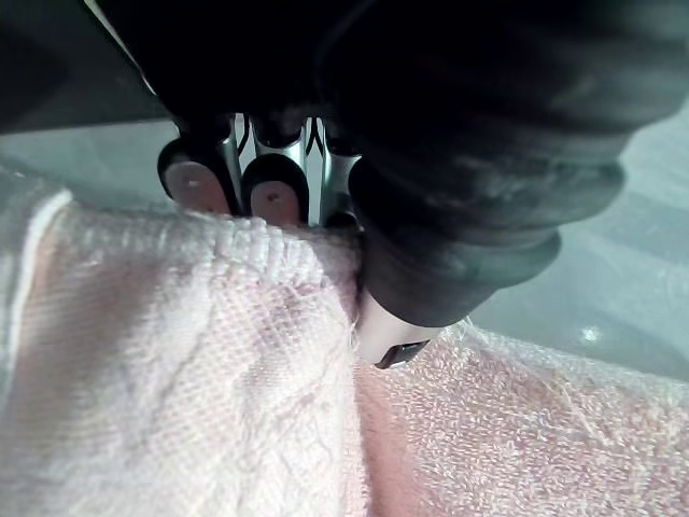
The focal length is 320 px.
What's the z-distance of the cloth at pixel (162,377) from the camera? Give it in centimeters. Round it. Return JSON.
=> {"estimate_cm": 9}
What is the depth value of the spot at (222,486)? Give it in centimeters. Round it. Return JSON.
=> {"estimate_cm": 9}
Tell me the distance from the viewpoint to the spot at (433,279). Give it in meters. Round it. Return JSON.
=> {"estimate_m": 0.08}
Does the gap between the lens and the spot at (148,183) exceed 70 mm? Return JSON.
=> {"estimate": true}
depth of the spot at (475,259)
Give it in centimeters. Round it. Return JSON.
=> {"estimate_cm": 7}
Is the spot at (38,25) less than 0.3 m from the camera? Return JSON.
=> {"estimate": true}
